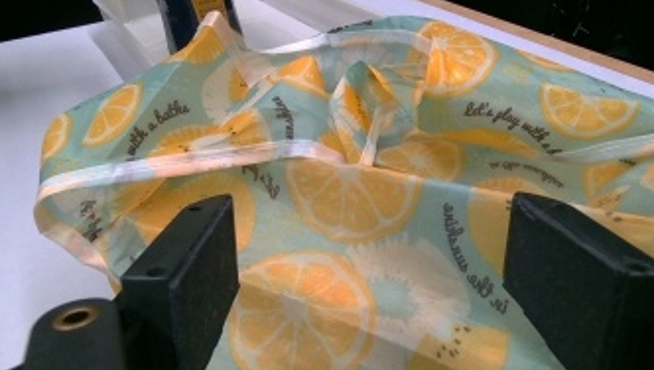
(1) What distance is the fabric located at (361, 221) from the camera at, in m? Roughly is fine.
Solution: 0.14 meters
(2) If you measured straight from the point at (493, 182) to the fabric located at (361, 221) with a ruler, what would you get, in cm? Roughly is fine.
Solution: 8 centimeters
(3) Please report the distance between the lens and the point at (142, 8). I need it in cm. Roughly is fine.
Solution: 52 centimeters
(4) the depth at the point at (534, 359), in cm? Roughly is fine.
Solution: 9 centimeters
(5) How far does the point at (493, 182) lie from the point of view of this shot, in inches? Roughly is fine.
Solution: 7 inches
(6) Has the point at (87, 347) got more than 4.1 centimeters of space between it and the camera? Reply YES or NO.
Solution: YES
